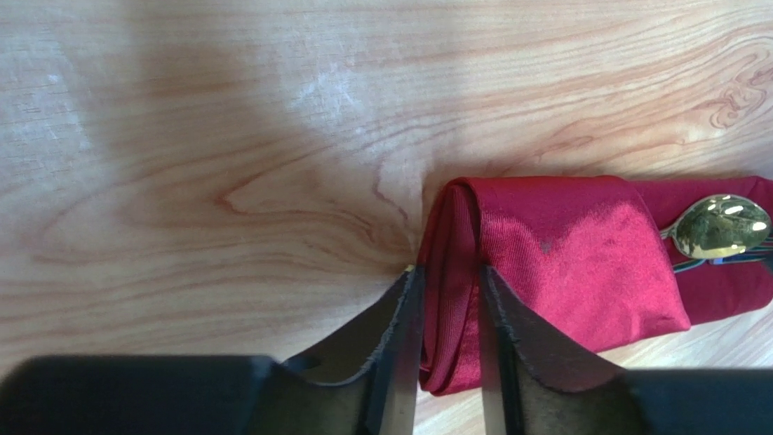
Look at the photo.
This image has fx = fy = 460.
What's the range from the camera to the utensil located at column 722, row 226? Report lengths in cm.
It's 21.3 cm away.
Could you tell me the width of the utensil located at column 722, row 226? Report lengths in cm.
About 3.0 cm.
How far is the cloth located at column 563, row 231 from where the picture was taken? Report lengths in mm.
About 157 mm from the camera.
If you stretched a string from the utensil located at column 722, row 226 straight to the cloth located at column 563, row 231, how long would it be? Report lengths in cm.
My estimate is 10.5 cm.
